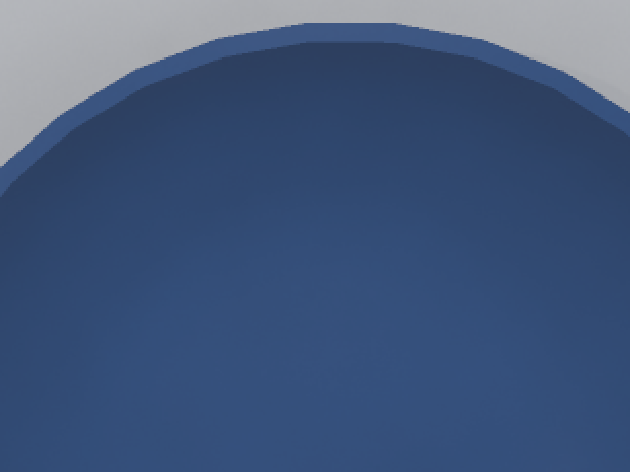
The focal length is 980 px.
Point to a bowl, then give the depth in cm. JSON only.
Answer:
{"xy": [337, 436], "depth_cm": 20.0}

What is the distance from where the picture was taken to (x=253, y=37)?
0.16 m

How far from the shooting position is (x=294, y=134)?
0.18 metres

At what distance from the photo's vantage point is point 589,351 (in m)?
0.19

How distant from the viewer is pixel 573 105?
16.3 centimetres

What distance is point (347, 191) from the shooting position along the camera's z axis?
0.19 meters

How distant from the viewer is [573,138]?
17.1 centimetres

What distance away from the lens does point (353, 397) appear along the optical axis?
0.653ft
